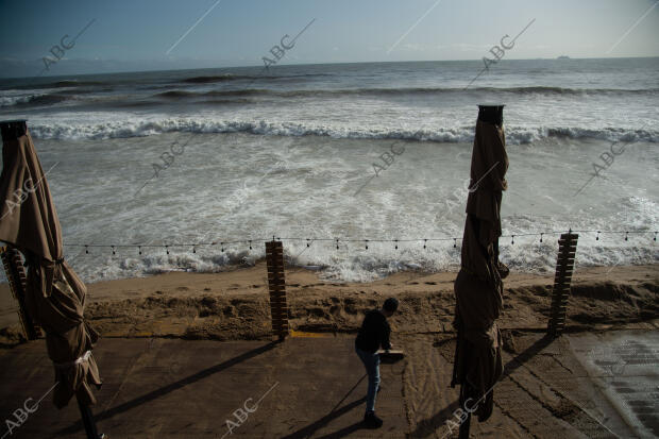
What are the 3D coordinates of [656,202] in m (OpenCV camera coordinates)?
(11.07, -0.58, 12.77)

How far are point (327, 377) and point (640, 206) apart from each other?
12493 millimetres

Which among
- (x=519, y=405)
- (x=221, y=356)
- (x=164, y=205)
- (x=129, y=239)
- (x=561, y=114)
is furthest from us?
(x=561, y=114)

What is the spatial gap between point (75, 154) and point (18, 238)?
20.1 m

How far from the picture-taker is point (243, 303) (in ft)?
25.9

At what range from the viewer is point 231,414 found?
532cm

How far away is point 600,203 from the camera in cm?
1280

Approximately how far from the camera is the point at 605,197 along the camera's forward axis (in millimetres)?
13297

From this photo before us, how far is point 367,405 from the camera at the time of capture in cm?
507

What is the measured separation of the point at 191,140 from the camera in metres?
22.8

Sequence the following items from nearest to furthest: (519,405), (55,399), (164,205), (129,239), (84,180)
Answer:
(55,399), (519,405), (129,239), (164,205), (84,180)

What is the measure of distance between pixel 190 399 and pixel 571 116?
29.7 metres

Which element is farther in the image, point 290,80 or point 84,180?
point 290,80

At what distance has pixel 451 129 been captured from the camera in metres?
22.4

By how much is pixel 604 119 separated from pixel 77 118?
38959mm

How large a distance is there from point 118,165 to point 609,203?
2050 centimetres

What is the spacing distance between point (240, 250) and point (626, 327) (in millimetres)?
8731

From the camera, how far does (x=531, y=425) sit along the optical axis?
5.03 metres

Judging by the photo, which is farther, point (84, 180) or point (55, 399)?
point (84, 180)

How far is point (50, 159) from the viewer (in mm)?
19297

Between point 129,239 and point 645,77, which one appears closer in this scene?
point 129,239

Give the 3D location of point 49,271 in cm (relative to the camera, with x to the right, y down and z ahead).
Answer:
(-288, 54, 388)

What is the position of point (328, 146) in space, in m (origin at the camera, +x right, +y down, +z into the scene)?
(-0.03, -4.08, 20.97)
